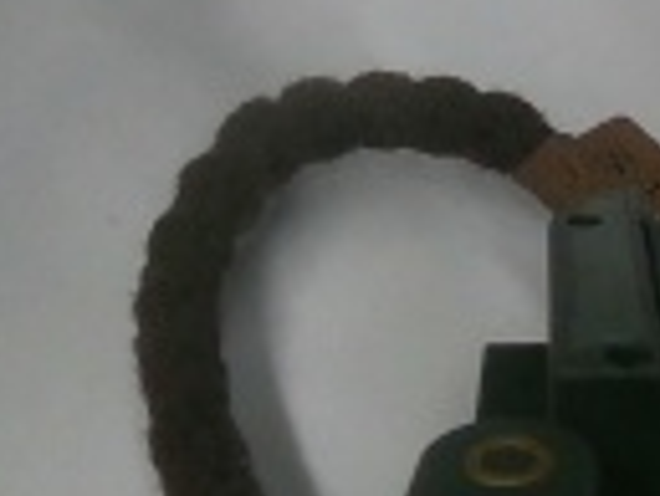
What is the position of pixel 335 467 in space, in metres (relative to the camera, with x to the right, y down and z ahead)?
(0.001, 0.022, 0.114)

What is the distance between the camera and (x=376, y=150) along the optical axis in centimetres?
12.8

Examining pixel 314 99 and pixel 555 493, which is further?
pixel 314 99

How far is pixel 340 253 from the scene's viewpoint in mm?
127

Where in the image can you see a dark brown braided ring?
(171, 288)

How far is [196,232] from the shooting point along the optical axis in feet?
0.409

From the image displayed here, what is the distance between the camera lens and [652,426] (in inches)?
2.93

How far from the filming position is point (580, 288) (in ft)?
0.280

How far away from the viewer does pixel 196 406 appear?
115 millimetres

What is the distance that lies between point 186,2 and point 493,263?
0.056 metres

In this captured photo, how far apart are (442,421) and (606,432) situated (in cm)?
4.2

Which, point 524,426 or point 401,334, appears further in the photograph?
point 401,334

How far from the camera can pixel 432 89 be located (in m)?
0.121

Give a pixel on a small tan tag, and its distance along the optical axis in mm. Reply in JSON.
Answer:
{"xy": [616, 161], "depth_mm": 109}

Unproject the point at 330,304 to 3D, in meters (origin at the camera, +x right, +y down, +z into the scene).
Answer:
(0.001, 0.006, 0.125)

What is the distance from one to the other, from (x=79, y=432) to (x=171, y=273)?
19 millimetres

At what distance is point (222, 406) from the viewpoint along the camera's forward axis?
116 mm

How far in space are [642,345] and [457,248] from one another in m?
0.046

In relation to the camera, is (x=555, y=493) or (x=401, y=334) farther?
(x=401, y=334)
